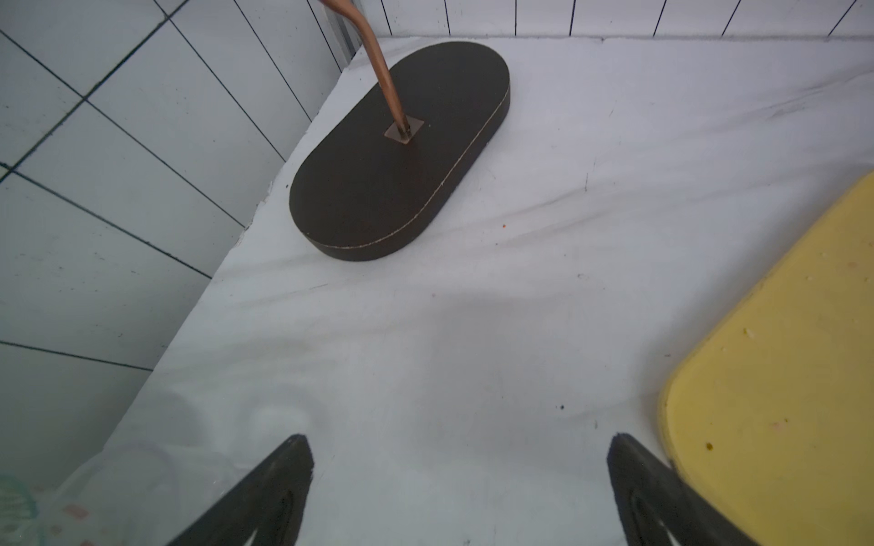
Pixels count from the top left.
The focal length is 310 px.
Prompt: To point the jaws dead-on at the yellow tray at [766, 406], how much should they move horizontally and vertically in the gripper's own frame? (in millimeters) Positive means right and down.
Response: 144, 26

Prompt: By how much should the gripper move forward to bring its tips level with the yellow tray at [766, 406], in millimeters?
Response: 36

